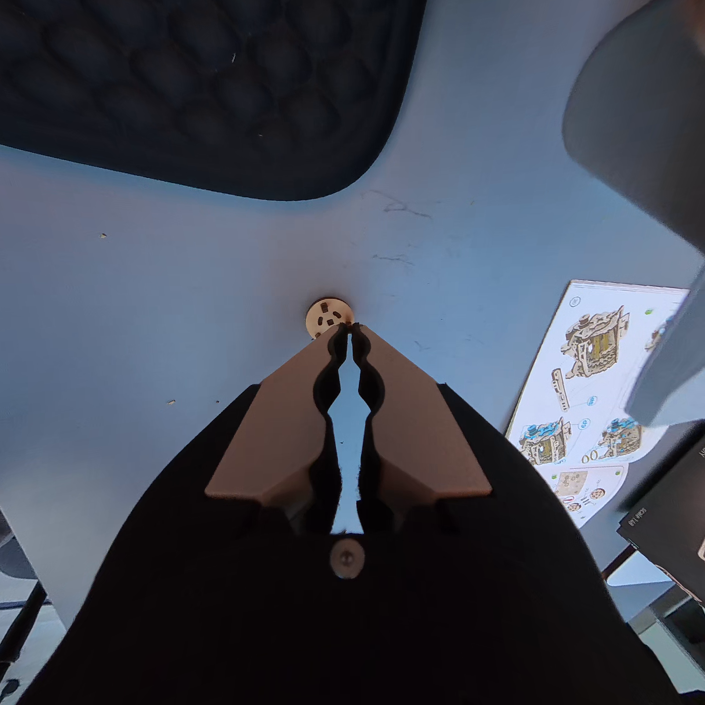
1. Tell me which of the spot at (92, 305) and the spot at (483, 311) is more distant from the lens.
spot at (483, 311)
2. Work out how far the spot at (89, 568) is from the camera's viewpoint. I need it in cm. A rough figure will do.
22
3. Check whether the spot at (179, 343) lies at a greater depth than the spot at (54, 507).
nope
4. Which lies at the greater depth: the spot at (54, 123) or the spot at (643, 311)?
spot at (643, 311)
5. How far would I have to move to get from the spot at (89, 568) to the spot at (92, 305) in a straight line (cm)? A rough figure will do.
22
